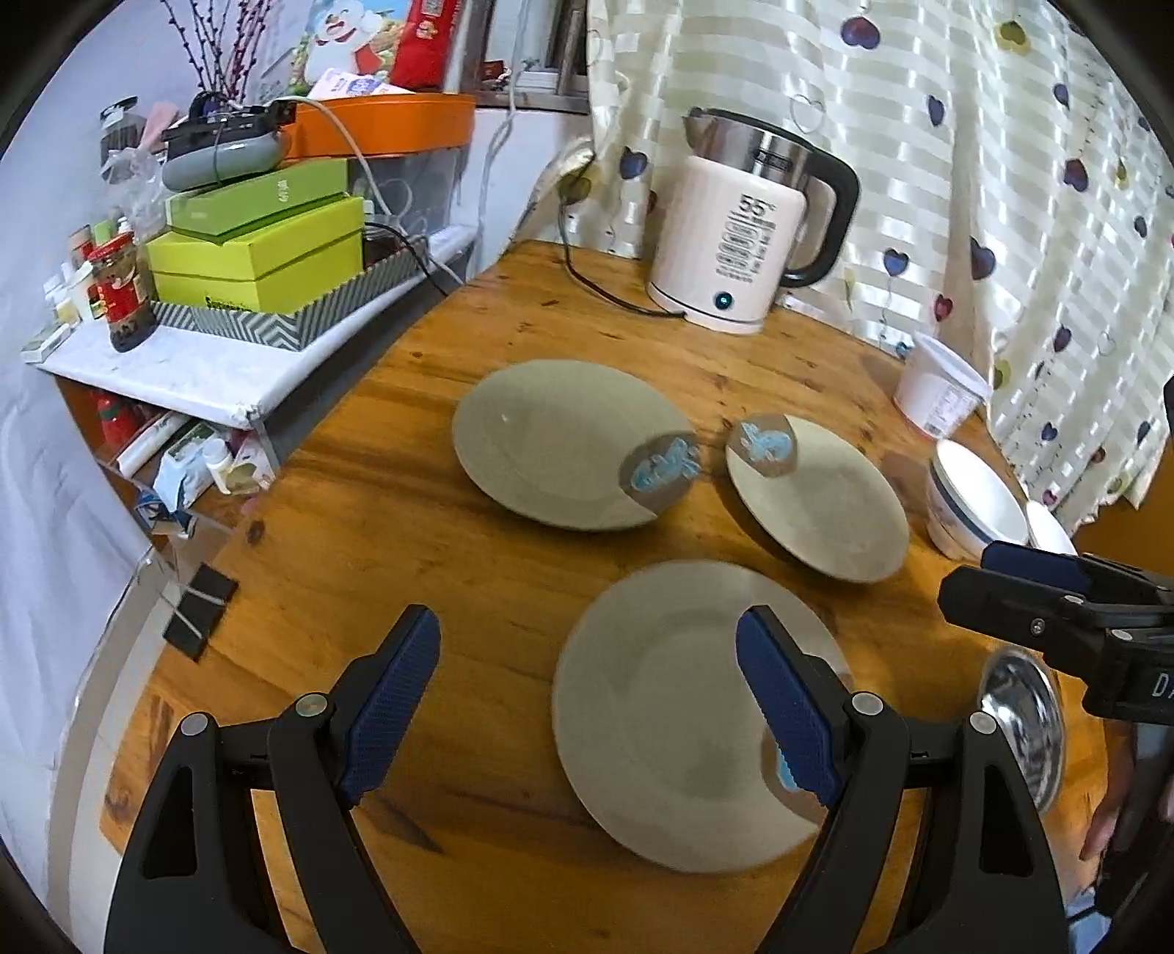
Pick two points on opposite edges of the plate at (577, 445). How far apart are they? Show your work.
Real span ≈ 14.8 cm
Opposite edges: (452, 429), (700, 460)
Span in the image = √((700 - 452)² + (460 - 429)²) = 250 px
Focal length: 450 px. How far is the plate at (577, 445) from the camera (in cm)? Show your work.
Depth = focal length × real span / span in the image = 450 × 14.8 / 250 = 26.6 cm
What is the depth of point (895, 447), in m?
0.368
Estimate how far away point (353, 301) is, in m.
0.360
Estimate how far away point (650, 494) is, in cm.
24.6
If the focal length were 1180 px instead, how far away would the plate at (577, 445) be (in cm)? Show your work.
Depth = focal length × real span / span in the image = 1180 × 14.8 / 250 = 69.9 cm
